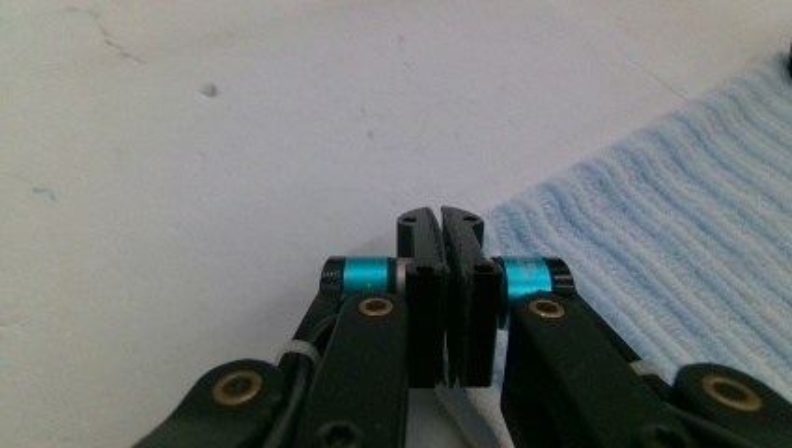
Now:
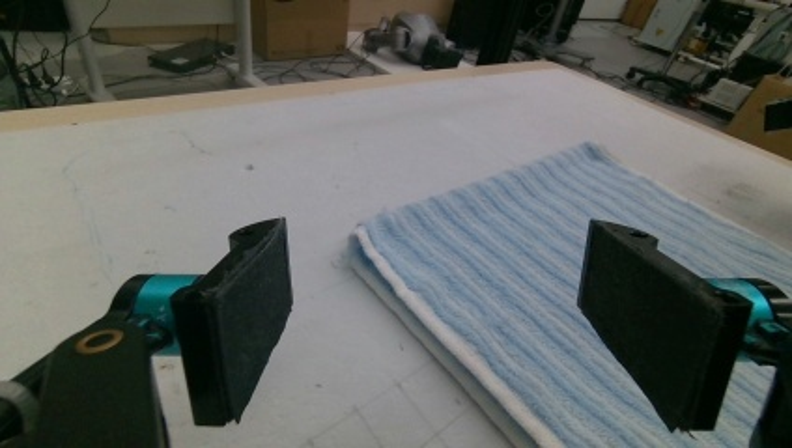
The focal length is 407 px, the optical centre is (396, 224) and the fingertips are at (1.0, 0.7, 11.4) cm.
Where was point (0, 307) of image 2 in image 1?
out of view
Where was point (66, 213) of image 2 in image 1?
out of view
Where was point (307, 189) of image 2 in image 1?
[315, 140]
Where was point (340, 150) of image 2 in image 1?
[376, 54]
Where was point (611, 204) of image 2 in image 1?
out of view
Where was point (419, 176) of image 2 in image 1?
[515, 114]
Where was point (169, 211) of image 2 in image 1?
[43, 200]
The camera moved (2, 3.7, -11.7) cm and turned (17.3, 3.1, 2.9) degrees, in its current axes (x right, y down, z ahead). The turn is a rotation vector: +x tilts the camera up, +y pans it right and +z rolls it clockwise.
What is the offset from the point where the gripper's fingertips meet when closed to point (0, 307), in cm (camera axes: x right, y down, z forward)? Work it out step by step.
Same point in image 1: out of view, so can't triangulate
Depth by eye ~ 16.0 cm
Right of the camera = (x - centre x) * depth / focal length = (0 - 396) * 16.0 / 407 = -15.6 cm
Down from the camera = (y - centre y) * depth / focal length = (307 - 224) * 16.0 / 407 = 3.3 cm
From the fingertips = (right, down, depth) - fingertips = (-15.6, 3.3, 16.0) - (1.0, 0.7, 11.4) = (-16.6, 2.6, 4.6) cm
Is that point where the fingertips would close? no
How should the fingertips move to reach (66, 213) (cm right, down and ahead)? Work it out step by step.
Same point in image 1: out of view, so can't triangulate
Depth by eye ~ 20.4 cm
Right of the camera ~ -16.7 cm
Down from the camera ~ -0.5 cm
From the fingertips = (right, down, depth) - fingertips = (-16.7, -0.5, 20.4) - (1.0, 0.7, 11.4) = (-17.7, -1.2, 9.0) cm
Is that point where the fingertips would close? no
